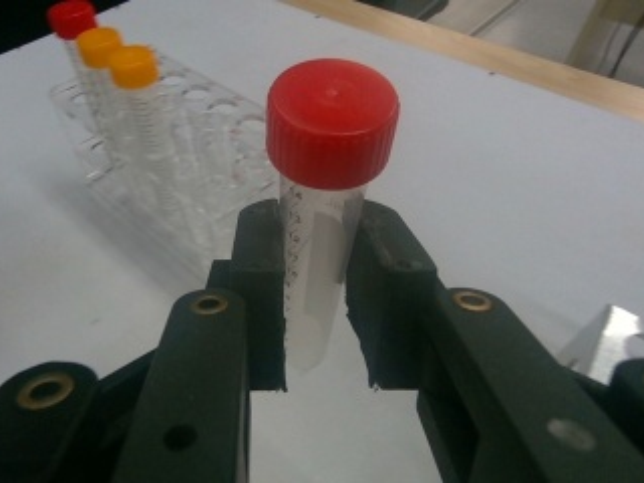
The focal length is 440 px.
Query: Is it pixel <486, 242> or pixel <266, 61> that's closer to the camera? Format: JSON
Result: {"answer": "pixel <486, 242>"}
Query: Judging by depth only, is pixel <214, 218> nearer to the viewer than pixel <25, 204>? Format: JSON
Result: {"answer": true}
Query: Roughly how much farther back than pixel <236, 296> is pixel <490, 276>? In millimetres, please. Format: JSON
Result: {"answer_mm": 197}
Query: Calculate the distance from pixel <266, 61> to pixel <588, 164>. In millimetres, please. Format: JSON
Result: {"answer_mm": 288}
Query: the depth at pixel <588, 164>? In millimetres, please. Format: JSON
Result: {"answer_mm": 342}
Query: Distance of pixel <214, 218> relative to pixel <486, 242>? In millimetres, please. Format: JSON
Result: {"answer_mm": 178}
